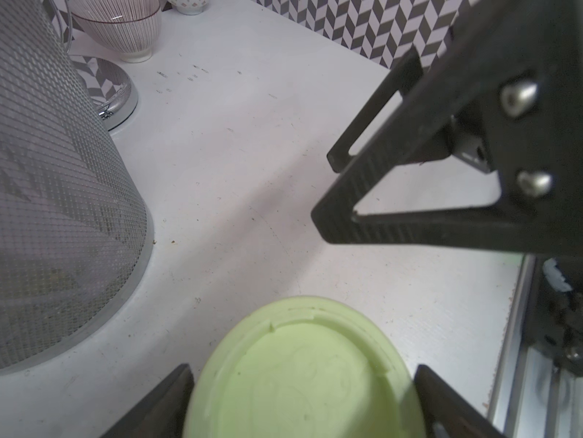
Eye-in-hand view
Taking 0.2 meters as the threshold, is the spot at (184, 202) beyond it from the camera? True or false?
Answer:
true
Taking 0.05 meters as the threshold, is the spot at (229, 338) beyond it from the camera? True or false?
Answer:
true
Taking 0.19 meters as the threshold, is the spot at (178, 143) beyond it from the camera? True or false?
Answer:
true
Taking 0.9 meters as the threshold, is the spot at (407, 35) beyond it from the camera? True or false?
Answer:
false
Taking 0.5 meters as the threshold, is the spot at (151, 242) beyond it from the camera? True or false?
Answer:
false
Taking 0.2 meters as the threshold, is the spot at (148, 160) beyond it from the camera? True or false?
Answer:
true
